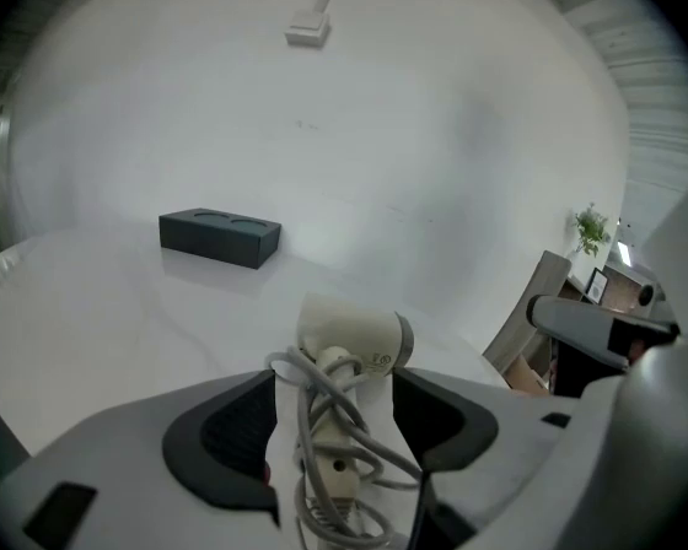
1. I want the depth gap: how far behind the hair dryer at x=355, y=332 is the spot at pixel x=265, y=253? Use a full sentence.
Along the optical axis, the spot at pixel x=265, y=253 is offset behind the hair dryer at x=355, y=332 by 8.5 inches.
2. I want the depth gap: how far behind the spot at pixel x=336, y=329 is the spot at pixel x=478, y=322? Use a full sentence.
Along the optical axis, the spot at pixel x=478, y=322 is offset behind the spot at pixel x=336, y=329 by 19.4 inches.
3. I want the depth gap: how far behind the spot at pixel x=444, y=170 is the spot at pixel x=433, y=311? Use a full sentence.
Along the optical axis, the spot at pixel x=433, y=311 is offset behind the spot at pixel x=444, y=170 by 6.8 inches.
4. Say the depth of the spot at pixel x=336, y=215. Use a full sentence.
Measured from the camera, the spot at pixel x=336, y=215 is 17.7 inches away.
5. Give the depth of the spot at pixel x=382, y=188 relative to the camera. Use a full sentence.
Looking through the camera, the spot at pixel x=382, y=188 is about 17.0 inches away.
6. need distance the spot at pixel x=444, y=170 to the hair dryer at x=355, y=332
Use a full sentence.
The straight-line distance between the spot at pixel x=444, y=170 and the hair dryer at x=355, y=332 is 19.3 inches.
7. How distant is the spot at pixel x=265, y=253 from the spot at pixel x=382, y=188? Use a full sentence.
The segment joining the spot at pixel x=382, y=188 and the spot at pixel x=265, y=253 has a length of 12.5 inches.
